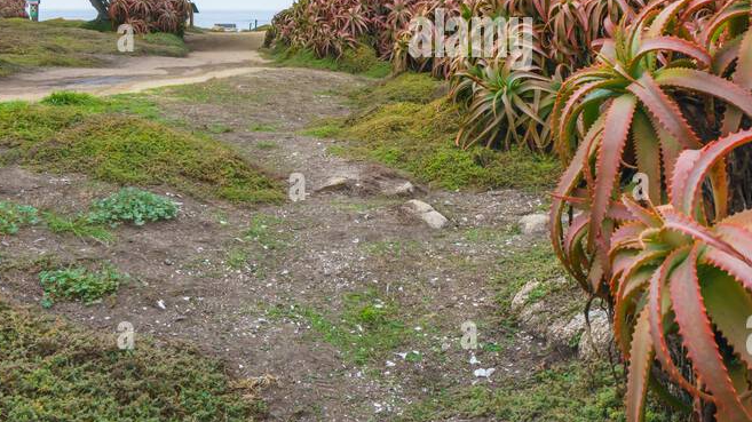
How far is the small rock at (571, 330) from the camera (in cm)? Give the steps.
Endpoints: (549, 331), (590, 331)
Actual size ≈ 15.3 cm
Size in the image = 590 - 549 = 41 px
Focal length ≈ 860 px
Distance = focal length × actual size / size in the image = 860 × 15.3 / 41 = 320.9 cm
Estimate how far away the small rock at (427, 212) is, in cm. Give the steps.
Endpoints: (407, 200), (445, 228)
Actual size ≈ 27.4 cm
Size in the image = √((445 - 407)² + (228 - 200)²) = 47 px
Distance = focal length × actual size / size in the image = 860 × 27.4 / 47 = 501.4 cm
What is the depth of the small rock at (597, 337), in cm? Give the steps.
Endpoints: (595, 309), (595, 358)
Actual size ≈ 16.6 cm
Size in the image = 358 - 309 = 49 px
Distance = focal length × actual size / size in the image = 860 × 16.6 / 49 = 291.3 cm
